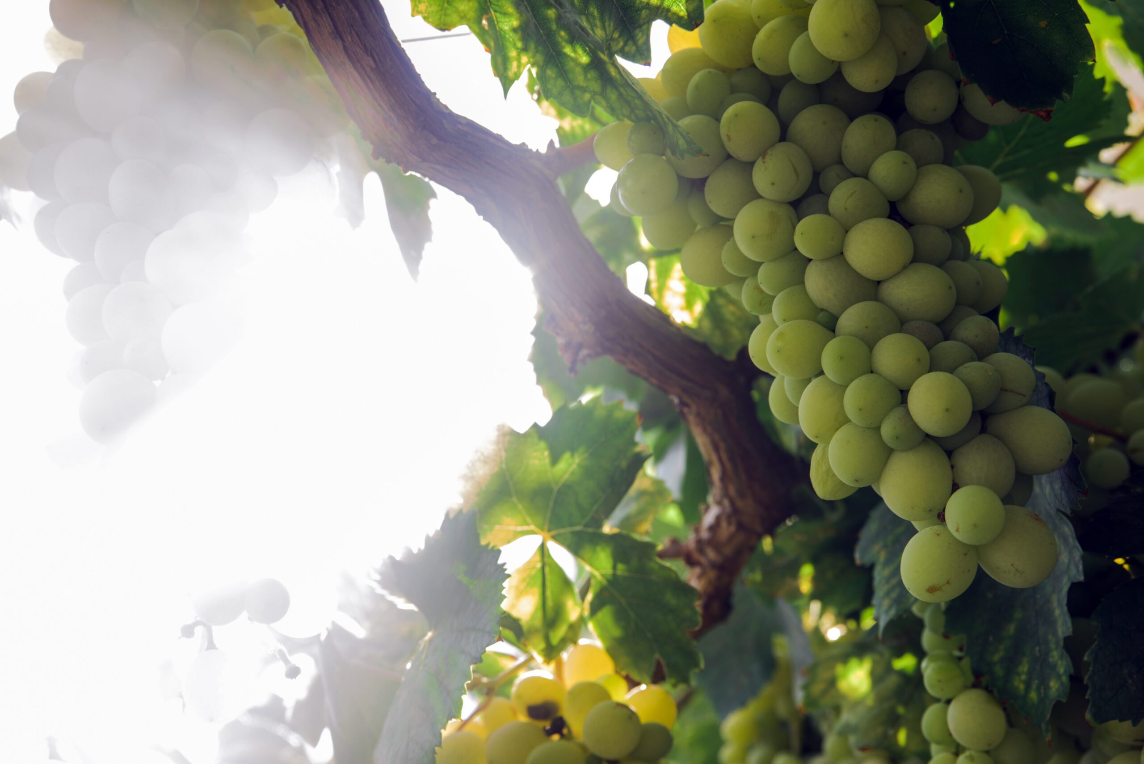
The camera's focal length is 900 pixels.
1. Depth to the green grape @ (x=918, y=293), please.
It's about 22.7 cm away.
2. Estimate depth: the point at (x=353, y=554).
Around 31.2 cm.
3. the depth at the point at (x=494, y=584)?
The point at (x=494, y=584) sits about 27.6 cm away.
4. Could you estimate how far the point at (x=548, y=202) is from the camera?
28.3 cm, roughly.
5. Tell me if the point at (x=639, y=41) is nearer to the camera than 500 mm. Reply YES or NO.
YES
